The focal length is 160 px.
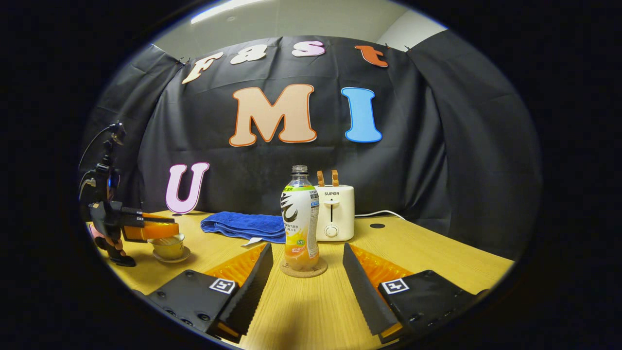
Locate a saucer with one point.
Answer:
(169, 258)

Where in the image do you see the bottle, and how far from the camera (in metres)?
(300, 221), 0.242 metres

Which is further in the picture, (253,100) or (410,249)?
(253,100)

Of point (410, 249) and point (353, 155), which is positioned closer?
point (410, 249)

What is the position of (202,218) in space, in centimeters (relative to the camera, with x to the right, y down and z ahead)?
(-49.7, 20.1, 57.2)

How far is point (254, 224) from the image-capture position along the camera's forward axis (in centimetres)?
46.1

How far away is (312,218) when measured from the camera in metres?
0.250

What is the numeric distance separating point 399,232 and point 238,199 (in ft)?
2.235

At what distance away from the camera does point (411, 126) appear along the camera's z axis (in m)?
0.634

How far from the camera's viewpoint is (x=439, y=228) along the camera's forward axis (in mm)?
561

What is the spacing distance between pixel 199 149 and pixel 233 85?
0.428 metres

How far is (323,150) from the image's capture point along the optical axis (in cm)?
67.4

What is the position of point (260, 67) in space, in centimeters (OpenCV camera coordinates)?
(-29.2, -71.9, 64.2)

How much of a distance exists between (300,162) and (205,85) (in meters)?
0.721

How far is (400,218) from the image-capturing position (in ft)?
2.003

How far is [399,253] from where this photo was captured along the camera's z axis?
0.294 metres

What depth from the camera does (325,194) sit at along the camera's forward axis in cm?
43.7

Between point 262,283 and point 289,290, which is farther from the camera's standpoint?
point 289,290

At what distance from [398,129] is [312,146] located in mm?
435
